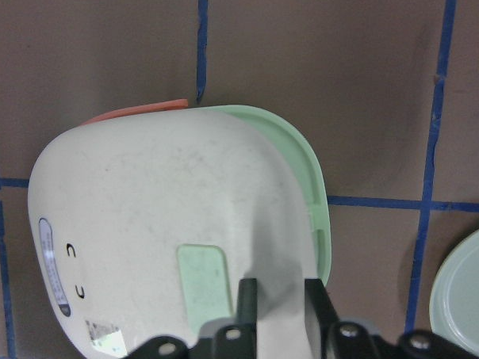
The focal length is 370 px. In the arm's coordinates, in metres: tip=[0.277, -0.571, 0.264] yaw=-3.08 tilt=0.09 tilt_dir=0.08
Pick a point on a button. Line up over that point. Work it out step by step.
Button: pixel (204, 276)
Where the gripper would land: (281, 304)
Offset right in the image ≈ -0.037 m
Offset up in the image ≈ 0.008 m
Image right, in the arm's axes = (cos(yaw), sin(yaw)) = (cos(-3.08), sin(-3.08)) = (-0.998, -0.062)
Image up, in the arm's axes = (-sin(yaw), cos(yaw)) = (0.062, -0.998)
Move = offset right × image right + offset up × image up = -0.037 × (-0.998, -0.062) + 0.008 × (0.062, -0.998) = (0.037, -0.006) m
Target = tip + move = (0.277, -0.571) + (0.037, -0.006) = (0.314, -0.577) m
Length of the move = √(0.037² + (-0.006)²) = 0.037 m
Already lined up (within 0.02 m)? 0.037 ≥ 0.02, so no
